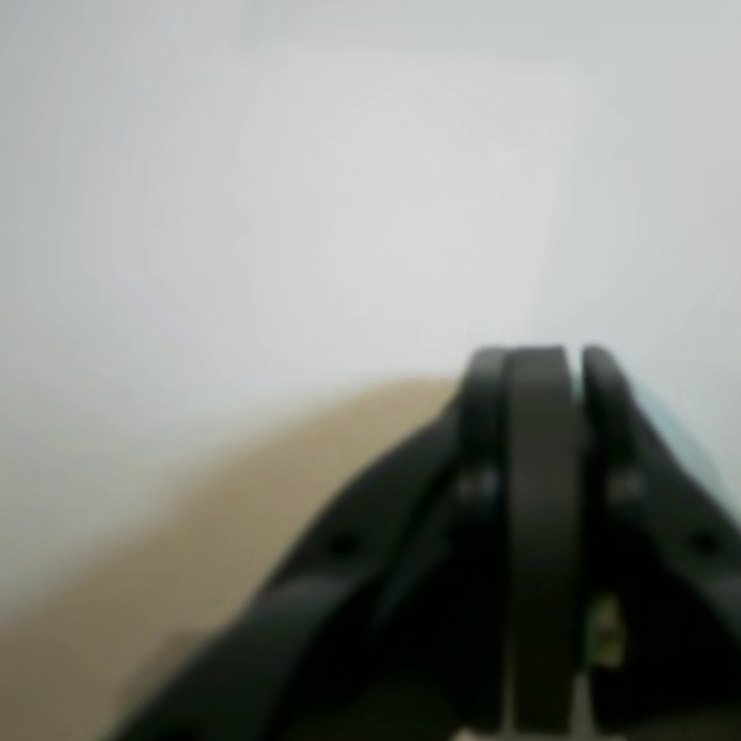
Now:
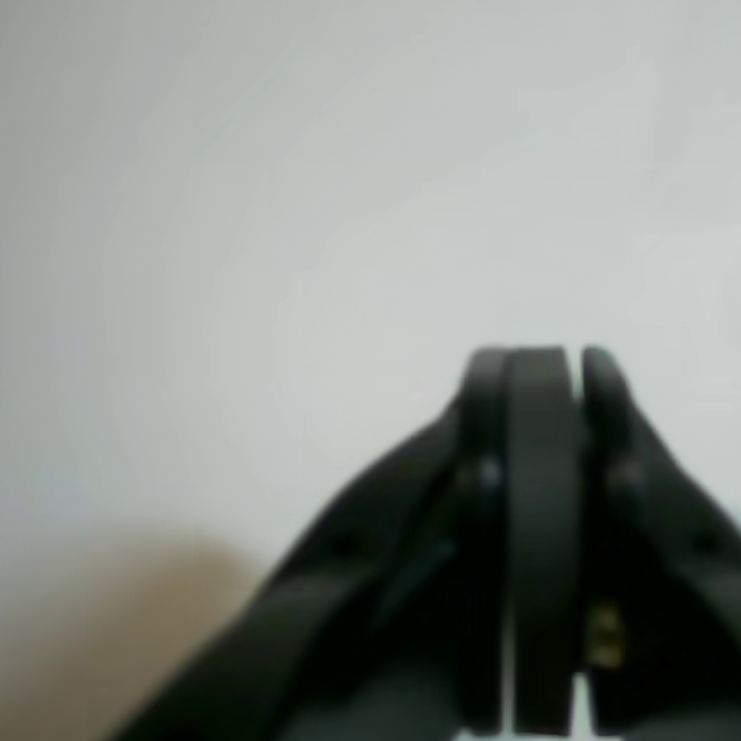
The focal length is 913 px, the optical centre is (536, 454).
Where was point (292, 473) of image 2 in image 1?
[461, 101]
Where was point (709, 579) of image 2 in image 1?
on the gripper
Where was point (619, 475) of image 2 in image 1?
on the gripper
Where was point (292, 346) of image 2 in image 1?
out of view
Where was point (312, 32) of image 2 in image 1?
out of view
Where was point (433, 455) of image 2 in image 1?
on the gripper
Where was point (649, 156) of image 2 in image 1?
out of view
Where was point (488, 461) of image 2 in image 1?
on the gripper
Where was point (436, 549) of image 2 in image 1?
on the gripper
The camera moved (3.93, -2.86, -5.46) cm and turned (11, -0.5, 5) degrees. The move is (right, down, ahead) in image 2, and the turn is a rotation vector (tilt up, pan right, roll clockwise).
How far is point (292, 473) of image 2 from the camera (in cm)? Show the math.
Match in image 1: (461, 101)
Lens distortion: small
Corrected for the turn = (461, 101) rotated by (-11, 0.5, -5) degrees = (451, 298)
Parallax in y = 298 - 473 = -175 px
Pixels from centre = 298 - 454 = -156 px
Depth = (focal length * move down - pixels from centre * move ahead) / parallax = (913 * (-2.86) - (-156) * (-5.46)) / (-175) = (-2611.18 - 851.76) / (-175) = -3462.94 / (-175) = 19.8 cm
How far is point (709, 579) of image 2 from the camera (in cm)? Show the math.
Match in image 1: it moves with the camera, so can't triangulate
Depth by eye ≈ 8.2 cm
